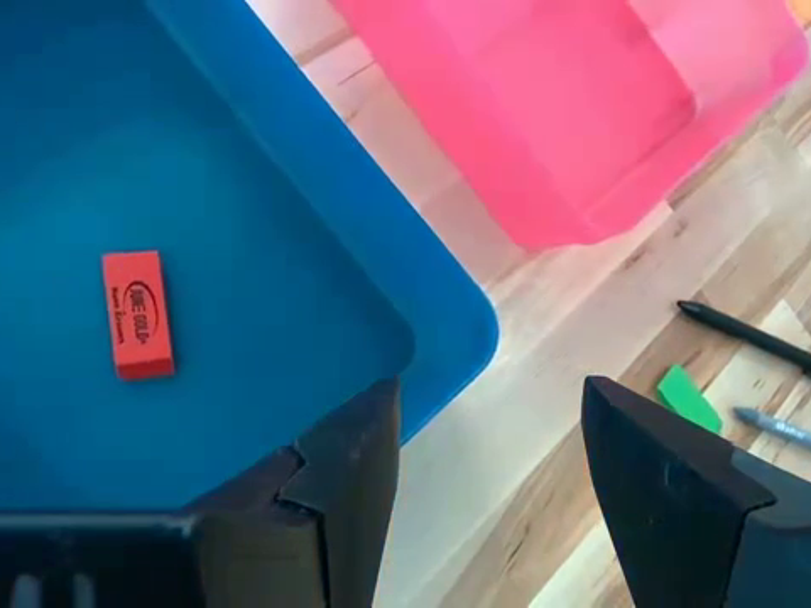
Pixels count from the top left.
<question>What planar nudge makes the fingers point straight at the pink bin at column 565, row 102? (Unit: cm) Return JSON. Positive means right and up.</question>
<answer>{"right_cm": 5.4, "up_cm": 6.0}</answer>
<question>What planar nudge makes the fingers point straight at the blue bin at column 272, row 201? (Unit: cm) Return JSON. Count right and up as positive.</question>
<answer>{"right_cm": -9.1, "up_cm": 1.7}</answer>
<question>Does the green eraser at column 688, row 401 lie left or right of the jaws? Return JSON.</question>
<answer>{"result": "right"}</answer>
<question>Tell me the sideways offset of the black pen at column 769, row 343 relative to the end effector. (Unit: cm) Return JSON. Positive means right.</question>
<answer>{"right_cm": 18.0}</answer>
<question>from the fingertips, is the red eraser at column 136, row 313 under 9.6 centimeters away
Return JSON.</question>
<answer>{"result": false}</answer>
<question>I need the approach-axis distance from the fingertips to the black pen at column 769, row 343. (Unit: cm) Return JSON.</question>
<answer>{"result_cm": 20.4}</answer>
